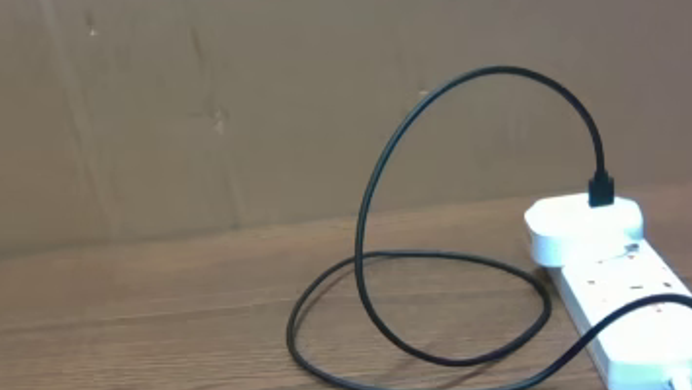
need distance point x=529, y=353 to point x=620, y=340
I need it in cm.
5.6 centimetres

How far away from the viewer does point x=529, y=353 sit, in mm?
403 millimetres

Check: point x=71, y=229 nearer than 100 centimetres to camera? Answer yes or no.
yes

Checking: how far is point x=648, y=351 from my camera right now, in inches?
14.0 inches

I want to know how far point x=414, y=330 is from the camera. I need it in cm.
44.1 centimetres

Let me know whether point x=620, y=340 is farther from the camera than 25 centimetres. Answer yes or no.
yes

